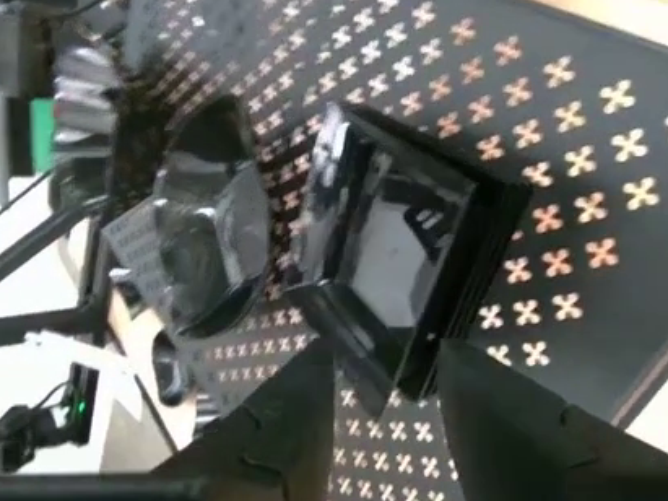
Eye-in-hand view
Input: Give the depth of the point at <501, 470> relative to the camera. Use mm. Roughly is fine. Spell it out.
Output: seventy-two millimetres
Input: Is the camera more than 480 millimetres away from the point at <291, 350>? Answer yes or no.
Output: no
Input: For the log: distance between the point at <501, 470> and the point at <373, 313> (mm)? Roughly is fine. Spell it out.
Output: eighty-three millimetres
Input: Is the point at <507, 383> less than 30 millimetres from the camera? Answer yes or no.
Output: no
Input: What's the z-distance of the point at <75, 329> from the camera (mm)? Roughly is fine. Spell it out.
Output: seven hundred fifty-two millimetres
Input: The point at <259, 127> — depth (mm)? Roughly is fine. Spell it out.
Output: two hundred twenty-four millimetres
